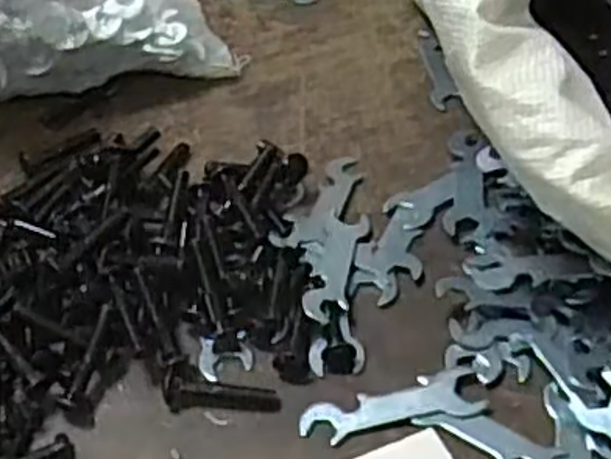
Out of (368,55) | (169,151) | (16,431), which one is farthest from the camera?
(368,55)

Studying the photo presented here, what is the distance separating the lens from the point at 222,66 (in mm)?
671

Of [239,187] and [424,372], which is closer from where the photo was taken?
[424,372]

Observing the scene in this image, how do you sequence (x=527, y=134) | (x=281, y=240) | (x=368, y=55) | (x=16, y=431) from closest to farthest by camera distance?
(x=527, y=134)
(x=16, y=431)
(x=281, y=240)
(x=368, y=55)

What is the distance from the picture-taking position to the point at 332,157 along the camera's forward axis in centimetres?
61.0

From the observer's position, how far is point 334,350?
485 millimetres

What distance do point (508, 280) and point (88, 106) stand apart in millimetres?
325

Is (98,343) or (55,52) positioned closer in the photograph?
(98,343)

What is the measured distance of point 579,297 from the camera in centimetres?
49.7

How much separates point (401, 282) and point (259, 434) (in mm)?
125

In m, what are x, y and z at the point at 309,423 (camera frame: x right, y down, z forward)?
(0.002, 0.099, 0.464)

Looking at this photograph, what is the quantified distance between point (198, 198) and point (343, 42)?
0.217 m

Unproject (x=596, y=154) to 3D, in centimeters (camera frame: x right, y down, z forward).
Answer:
(12.7, -3.3, 40.4)

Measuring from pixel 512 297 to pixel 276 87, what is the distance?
10.31 inches

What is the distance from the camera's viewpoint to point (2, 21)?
59.9cm

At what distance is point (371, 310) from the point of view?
1.691ft

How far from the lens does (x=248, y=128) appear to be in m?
0.641

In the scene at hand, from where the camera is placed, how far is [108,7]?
0.627 m

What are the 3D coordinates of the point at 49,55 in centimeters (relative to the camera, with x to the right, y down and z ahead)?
(-17.4, -11.8, 61.5)

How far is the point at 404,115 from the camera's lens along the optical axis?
63.8 centimetres

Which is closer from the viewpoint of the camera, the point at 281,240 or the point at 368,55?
the point at 281,240

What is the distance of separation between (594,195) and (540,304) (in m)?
0.109

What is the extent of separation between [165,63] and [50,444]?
301 mm
